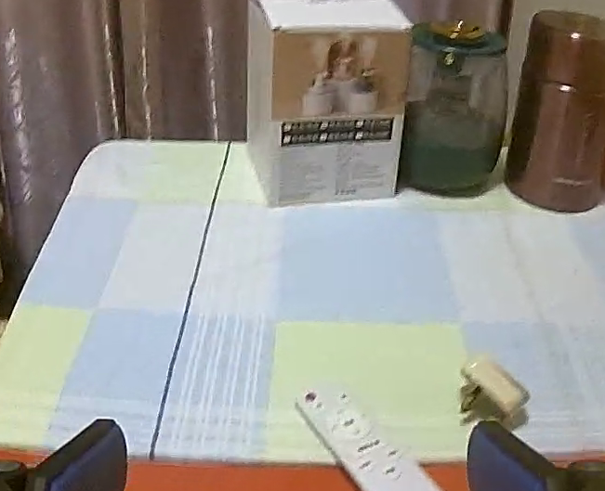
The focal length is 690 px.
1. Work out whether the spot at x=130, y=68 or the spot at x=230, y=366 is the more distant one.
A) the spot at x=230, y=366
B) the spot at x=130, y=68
B)
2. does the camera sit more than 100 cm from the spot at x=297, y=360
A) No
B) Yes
A)
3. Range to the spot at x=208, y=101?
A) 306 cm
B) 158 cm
B)
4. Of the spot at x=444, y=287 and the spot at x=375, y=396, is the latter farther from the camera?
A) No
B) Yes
A)
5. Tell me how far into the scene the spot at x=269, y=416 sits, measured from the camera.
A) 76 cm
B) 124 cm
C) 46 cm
C)
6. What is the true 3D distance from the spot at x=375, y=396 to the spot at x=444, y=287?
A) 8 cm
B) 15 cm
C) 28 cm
B)
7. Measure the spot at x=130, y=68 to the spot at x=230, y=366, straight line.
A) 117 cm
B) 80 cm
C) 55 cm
A)
